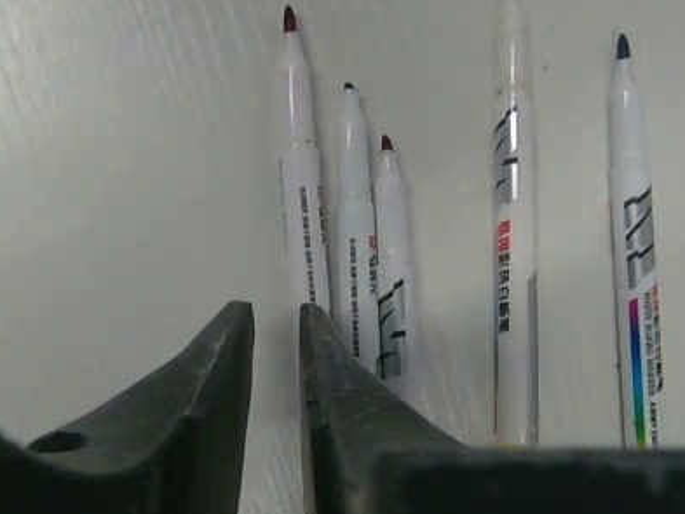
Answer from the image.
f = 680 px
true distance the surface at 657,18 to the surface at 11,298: 0.187 metres
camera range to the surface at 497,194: 0.184 metres
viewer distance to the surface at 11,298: 0.164 metres
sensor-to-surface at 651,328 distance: 0.191 metres
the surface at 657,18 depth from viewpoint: 0.191 metres
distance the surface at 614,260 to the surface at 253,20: 0.117 metres
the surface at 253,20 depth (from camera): 0.169 metres
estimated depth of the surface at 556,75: 0.186 metres
